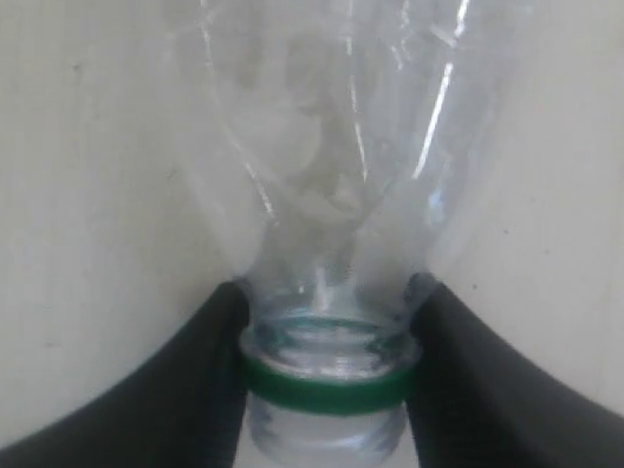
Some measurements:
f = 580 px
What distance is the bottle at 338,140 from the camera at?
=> 5.3 in
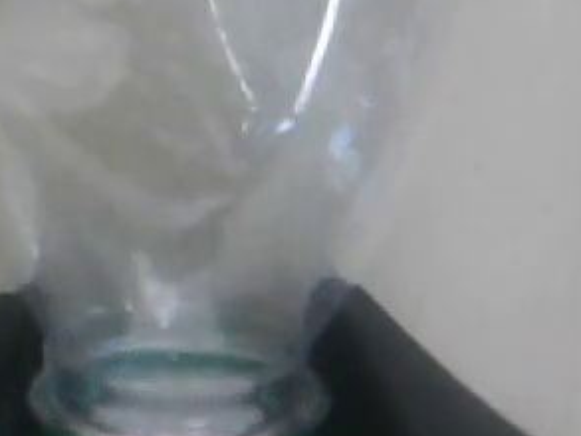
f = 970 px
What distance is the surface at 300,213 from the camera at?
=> 5.5 in
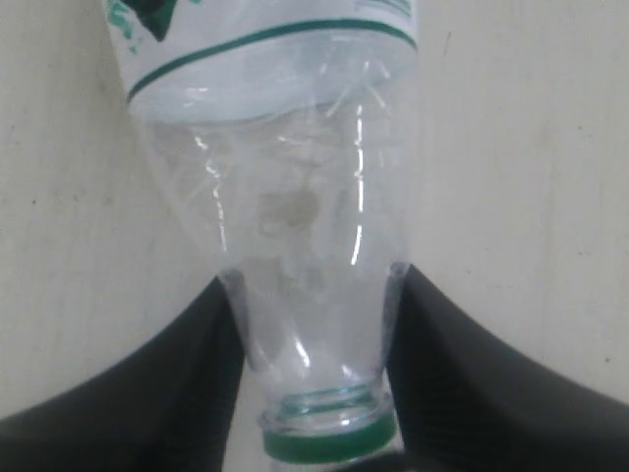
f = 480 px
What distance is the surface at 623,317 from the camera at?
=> 6.2 in
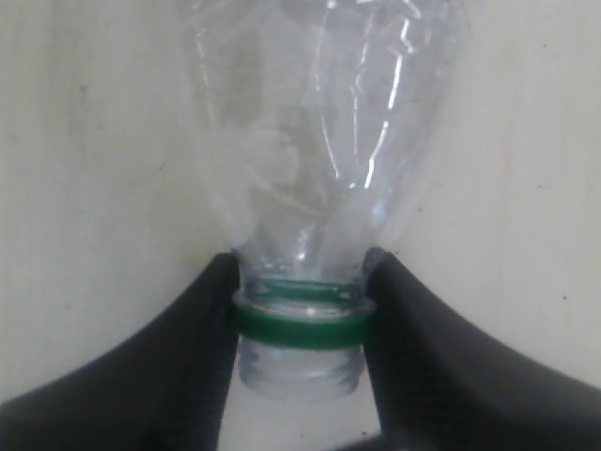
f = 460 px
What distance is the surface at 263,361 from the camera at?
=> 4.6 in
